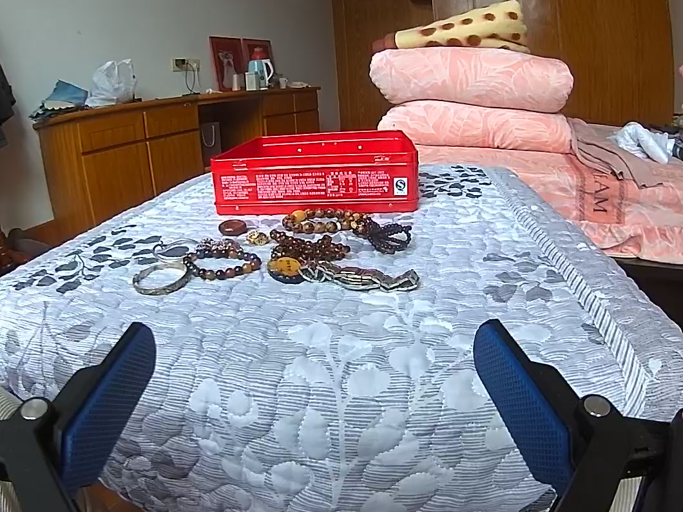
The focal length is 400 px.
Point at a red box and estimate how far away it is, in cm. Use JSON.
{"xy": [314, 174], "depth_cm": 44.3}
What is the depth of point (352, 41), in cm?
425.2
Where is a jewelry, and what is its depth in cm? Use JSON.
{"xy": [285, 248], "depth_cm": 34.4}
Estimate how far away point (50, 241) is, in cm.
177.7
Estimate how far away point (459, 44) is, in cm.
111.5
